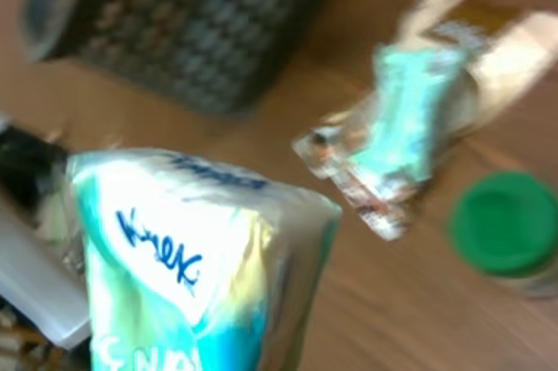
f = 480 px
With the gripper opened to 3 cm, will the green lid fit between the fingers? no
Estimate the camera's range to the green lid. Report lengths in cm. 28.6
